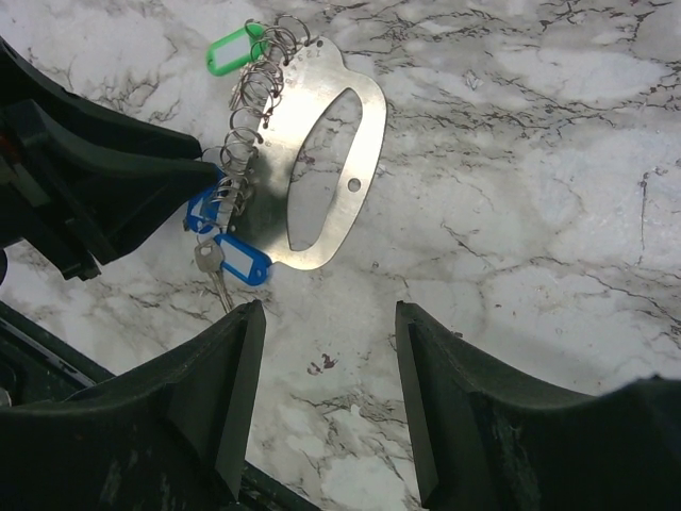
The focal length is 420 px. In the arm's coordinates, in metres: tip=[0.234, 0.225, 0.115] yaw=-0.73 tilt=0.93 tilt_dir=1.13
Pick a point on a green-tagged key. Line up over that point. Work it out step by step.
Green-tagged key: at (228, 53)
Going straight down, the gripper lands at: (396, 292)
Gap right in the picture ≈ -0.110 m
Gap up in the picture ≈ 0.158 m
Picture right, in the arm's axes = (cos(yaw), sin(yaw)) = (cos(-0.73), sin(-0.73)) = (0.745, -0.667)
Picture up, in the arm's axes = (-sin(yaw), cos(yaw)) = (0.667, 0.745)
Move = gap right · picture right + gap up · picture up = -0.110 · (0.745, -0.667) + 0.158 · (0.667, 0.745) = (0.023, 0.191) m
Goal = tip + move = (0.234, 0.225) + (0.023, 0.191) = (0.257, 0.416) m
Length of the move = √(0.023² + 0.191²) = 0.192 m
Lined up already (within 0.02 m)? 0.192 ≥ 0.02, so no
